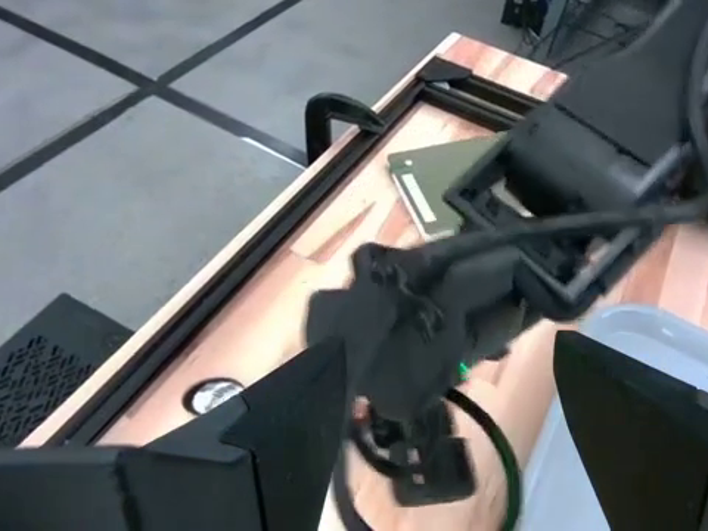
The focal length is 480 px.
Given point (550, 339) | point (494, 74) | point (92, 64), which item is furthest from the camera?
point (92, 64)

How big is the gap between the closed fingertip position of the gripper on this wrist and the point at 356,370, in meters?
0.105

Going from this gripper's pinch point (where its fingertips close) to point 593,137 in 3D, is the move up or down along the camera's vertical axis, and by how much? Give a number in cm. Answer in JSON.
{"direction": "up", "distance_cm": 7.7}

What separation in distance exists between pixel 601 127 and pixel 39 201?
73.49 inches

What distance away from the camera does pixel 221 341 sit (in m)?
0.435

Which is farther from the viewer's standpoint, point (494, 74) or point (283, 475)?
point (494, 74)

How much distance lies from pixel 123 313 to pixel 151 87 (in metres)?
1.072

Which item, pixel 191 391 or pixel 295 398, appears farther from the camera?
pixel 191 391

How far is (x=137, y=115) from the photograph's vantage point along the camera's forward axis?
1941 mm

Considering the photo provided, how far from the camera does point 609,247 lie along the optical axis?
19.4cm

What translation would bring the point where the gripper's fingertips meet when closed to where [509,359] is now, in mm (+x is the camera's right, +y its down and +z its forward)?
(121, 66, 316)

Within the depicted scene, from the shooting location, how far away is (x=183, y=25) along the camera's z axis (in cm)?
233.2

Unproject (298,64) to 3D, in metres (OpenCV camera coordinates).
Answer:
(-0.240, -0.899, 2.177)

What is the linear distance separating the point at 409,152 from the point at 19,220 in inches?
60.47

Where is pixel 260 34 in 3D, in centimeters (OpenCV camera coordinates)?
(-43.2, -108.4, 230.5)

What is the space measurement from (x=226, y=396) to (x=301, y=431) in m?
0.354

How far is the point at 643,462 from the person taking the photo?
0.068 m

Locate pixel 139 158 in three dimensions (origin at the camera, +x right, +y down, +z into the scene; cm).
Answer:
(-76.1, -38.3, 180.2)

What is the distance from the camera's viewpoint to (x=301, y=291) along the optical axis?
1.527ft

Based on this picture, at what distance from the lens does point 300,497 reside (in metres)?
0.075

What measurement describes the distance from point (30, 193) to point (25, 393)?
1263 millimetres

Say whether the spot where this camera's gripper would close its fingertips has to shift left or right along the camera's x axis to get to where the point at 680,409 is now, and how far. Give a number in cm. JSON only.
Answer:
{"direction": "right", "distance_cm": 2.4}

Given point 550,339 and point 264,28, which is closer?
point 550,339

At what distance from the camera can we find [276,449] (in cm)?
6.6

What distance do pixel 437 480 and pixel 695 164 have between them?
201 millimetres

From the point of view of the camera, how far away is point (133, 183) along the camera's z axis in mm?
1727

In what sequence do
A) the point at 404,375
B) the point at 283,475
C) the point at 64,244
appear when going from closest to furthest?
1. the point at 283,475
2. the point at 404,375
3. the point at 64,244
